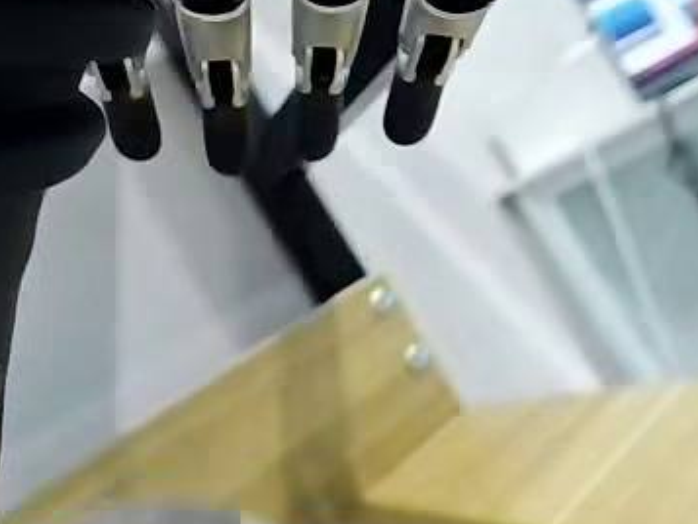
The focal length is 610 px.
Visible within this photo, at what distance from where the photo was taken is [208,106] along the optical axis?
0.16 m

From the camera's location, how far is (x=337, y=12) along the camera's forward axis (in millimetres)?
137

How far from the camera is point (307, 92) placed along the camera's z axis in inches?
6.52

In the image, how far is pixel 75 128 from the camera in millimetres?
58

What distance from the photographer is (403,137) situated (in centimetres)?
18.0

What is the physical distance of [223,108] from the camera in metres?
0.16

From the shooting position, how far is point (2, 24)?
0.05 m

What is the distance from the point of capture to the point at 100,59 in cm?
5.6

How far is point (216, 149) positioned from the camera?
0.17 metres
